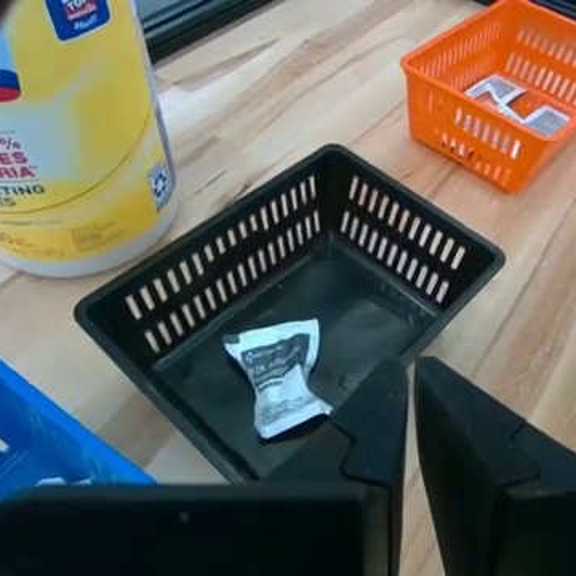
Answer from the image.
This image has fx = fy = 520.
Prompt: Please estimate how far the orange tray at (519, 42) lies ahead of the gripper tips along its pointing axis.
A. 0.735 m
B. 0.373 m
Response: B.

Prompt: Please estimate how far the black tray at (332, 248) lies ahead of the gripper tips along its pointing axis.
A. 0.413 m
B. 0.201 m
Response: B.

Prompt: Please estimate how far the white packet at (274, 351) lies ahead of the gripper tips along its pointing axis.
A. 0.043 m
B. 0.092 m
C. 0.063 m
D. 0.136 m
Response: D.

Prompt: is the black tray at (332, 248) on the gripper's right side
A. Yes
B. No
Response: B.

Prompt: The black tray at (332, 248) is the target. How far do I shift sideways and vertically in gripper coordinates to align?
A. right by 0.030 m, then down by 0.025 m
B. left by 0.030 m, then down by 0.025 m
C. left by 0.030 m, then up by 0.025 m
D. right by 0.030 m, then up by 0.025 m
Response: B.

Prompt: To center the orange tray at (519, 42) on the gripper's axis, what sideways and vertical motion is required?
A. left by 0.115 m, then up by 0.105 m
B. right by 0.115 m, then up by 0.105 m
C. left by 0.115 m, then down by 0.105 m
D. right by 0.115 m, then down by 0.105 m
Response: B.

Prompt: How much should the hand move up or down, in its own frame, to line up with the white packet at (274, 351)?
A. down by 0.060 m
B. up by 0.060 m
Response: A.

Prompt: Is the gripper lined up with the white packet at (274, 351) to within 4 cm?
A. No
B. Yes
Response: A.

